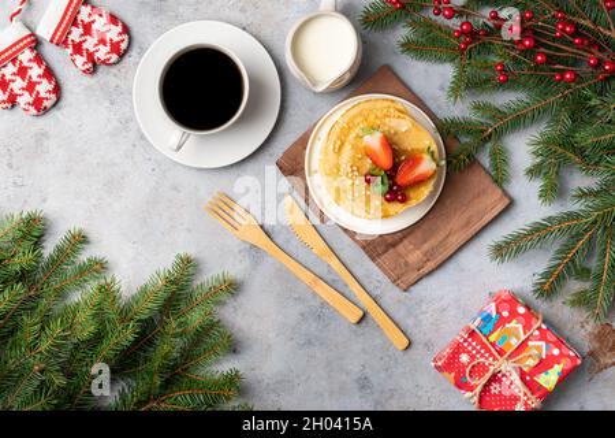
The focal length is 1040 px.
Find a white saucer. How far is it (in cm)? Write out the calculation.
Location: (233, 134)
Opposite edges: (137, 71), (276, 118)
Size in pixels = √((276 − 137)² + (118 − 71)²) = 147 px
Real size ≈ 15.1 cm
Depth = focal length × real size / size in pixels = 1040 × 15.1 / 147 = 106.8 cm
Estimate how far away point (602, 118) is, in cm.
99.7
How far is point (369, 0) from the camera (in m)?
1.07
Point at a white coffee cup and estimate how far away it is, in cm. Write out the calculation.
Location: (185, 130)
Opposite edges: (171, 149), (228, 49)
Size in pixels = √((228 − 171)² + (149 − 49)²) = 115 px
Real size ≈ 11.4 cm
Depth = focal length × real size / size in pixels = 1040 × 11.4 / 115 = 103.1 cm
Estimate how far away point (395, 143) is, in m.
1.02
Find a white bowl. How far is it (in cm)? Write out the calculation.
Location: (345, 214)
Opposite edges: (309, 140), (428, 211)
Size in pixels = √((428 − 309)² + (211 − 140)²) = 139 px
Real size ≈ 14.1 cm
Depth = focal length × real size / size in pixels = 1040 × 14.1 / 139 = 105.5 cm
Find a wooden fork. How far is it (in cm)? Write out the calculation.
Location: (268, 245)
Opposite edges: (211, 200), (360, 319)
Size in pixels = √((360 − 211)² + (319 − 200)²) = 191 px
Real size ≈ 19.9 cm
Depth = focal length × real size / size in pixels = 1040 × 19.9 / 191 = 108.4 cm
